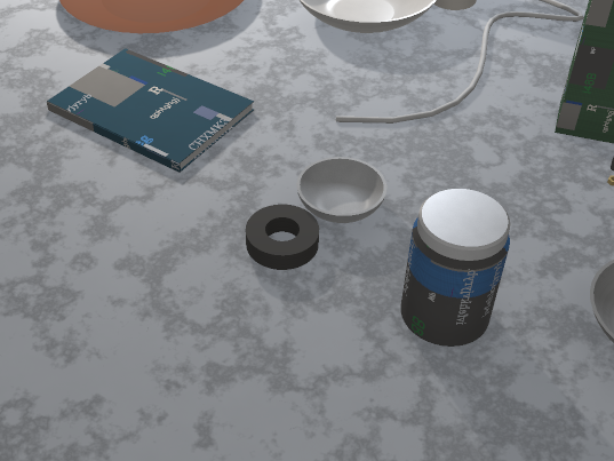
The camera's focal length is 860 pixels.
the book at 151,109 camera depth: 37 in
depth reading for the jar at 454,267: 26 in
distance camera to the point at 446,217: 26 in
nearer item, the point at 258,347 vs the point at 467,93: the point at 258,347
